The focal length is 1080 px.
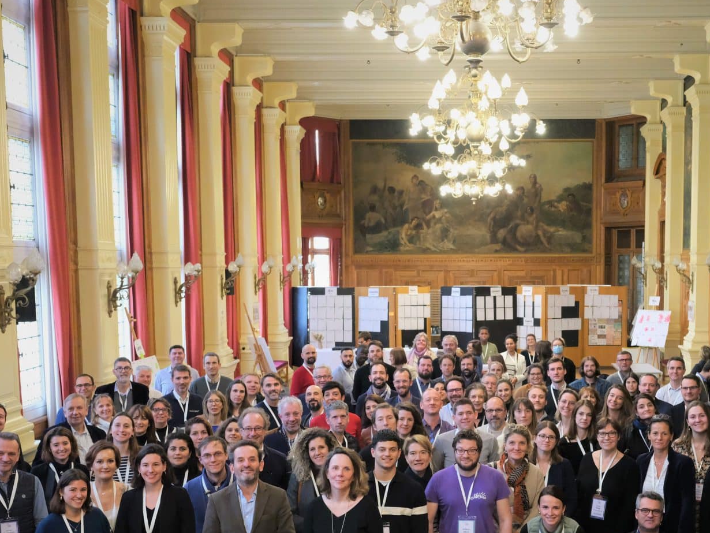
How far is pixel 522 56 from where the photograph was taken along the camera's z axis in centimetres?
939

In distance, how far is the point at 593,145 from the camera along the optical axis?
29.5 meters

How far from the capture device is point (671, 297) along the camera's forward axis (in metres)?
23.1

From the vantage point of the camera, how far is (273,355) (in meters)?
22.2

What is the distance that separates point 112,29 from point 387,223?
55.1 feet

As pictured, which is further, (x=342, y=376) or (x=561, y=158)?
(x=561, y=158)

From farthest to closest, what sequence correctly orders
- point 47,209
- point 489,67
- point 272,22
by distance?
point 489,67 > point 272,22 > point 47,209

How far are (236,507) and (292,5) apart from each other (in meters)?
12.2

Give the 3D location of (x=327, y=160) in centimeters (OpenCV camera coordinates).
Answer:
(-71, -285, 3016)

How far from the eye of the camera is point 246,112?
67.9 ft

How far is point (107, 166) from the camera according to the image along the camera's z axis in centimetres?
1242

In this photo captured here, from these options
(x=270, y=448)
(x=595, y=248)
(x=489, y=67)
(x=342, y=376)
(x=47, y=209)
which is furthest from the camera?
(x=595, y=248)

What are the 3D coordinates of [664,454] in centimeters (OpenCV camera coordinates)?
(213, 129, 718)

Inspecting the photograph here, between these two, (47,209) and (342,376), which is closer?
(47,209)

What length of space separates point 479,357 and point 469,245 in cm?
1381

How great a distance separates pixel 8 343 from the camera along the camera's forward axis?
9.51 metres

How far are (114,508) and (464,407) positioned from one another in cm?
273

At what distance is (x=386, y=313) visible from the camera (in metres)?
21.5

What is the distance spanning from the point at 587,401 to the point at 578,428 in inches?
10.4

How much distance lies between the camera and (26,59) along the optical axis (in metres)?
11.3

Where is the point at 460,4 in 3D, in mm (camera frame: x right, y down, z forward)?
(773, -1871, 7922)

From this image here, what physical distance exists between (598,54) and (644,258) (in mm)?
7806

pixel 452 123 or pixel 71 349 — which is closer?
pixel 71 349
